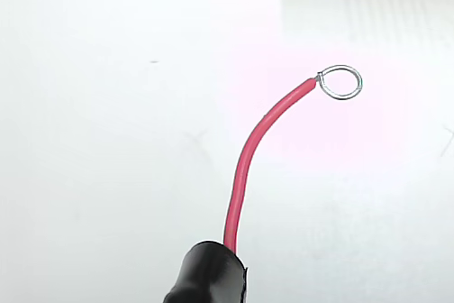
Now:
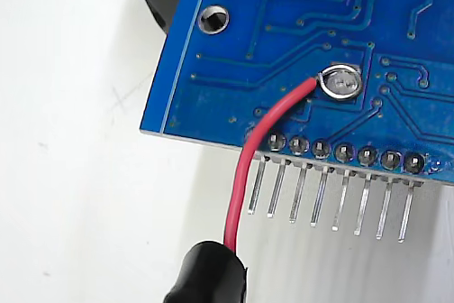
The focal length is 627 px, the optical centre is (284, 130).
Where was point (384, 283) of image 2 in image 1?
[436, 17]
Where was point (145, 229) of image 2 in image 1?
[246, 8]
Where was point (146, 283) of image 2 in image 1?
[258, 43]
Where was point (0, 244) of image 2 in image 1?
[92, 53]
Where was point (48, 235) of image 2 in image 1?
[148, 32]
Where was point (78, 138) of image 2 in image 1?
out of view
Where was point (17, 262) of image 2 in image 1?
[116, 62]
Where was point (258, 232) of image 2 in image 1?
out of view
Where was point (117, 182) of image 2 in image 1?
out of view
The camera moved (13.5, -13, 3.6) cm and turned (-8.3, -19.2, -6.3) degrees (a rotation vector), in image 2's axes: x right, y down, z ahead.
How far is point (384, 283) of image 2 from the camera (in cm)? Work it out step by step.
In image 1: (436, 17)
Lens distortion: too large to triangulate
Depth ≈ 19.9 cm
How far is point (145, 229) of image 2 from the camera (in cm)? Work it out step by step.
In image 1: (246, 8)
Lens distortion: too large to triangulate
Depth ≈ 22.6 cm
